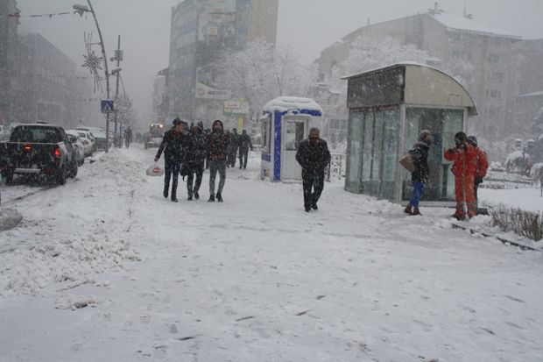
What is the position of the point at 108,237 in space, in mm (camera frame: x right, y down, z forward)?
(-2213, 771, 7289)

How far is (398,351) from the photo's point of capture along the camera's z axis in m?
4.01

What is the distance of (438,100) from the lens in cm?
1307

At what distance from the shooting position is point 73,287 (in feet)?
17.3

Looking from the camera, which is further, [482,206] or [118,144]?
[118,144]

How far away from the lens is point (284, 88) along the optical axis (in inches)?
2687

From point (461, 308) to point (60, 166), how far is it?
40.7 feet

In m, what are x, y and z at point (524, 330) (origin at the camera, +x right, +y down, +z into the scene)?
(2.19, 1.30, 4.66)

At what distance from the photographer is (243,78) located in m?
69.5

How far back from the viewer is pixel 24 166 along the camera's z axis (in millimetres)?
14531

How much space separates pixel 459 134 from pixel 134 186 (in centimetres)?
881

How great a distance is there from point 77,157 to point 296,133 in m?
7.70

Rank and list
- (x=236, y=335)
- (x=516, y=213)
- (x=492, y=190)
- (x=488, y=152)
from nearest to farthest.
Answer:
(x=236, y=335), (x=516, y=213), (x=492, y=190), (x=488, y=152)

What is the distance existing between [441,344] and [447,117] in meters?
10.2

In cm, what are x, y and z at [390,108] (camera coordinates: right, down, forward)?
(301, -184, 1365)

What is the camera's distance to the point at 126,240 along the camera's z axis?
7453 mm

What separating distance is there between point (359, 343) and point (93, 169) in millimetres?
19000

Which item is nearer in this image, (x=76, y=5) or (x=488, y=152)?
(x=76, y=5)

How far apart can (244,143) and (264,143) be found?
530 centimetres

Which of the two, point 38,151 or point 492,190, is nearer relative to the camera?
point 38,151

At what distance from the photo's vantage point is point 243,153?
25406 millimetres

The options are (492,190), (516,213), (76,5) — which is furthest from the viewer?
(76,5)

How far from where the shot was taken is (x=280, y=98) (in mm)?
18703
